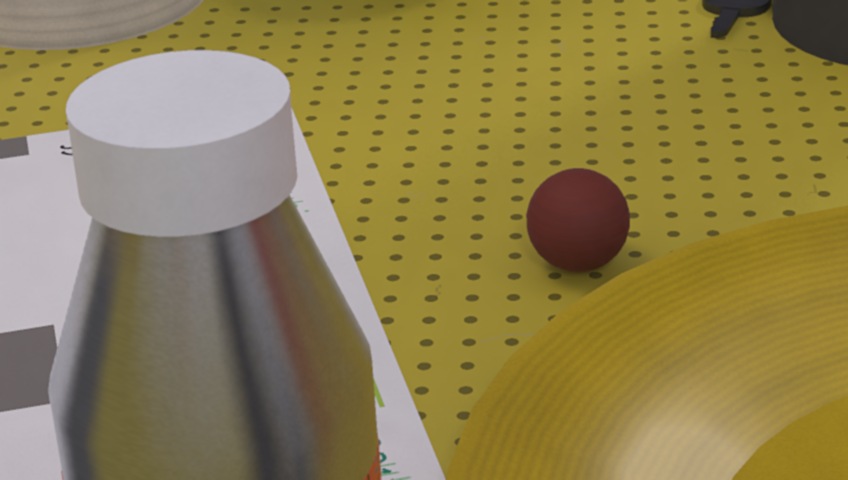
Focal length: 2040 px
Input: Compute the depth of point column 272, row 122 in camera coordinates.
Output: 0.268 meters
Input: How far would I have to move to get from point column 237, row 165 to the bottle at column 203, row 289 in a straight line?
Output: 0.018 meters
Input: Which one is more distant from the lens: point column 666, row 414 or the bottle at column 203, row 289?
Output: point column 666, row 414
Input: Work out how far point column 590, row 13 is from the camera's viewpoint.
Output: 0.646 meters
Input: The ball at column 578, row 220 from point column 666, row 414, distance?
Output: 0.072 meters
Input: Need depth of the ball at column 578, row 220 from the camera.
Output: 0.491 meters
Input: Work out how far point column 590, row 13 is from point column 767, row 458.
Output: 0.247 meters
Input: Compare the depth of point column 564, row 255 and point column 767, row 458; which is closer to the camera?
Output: point column 767, row 458
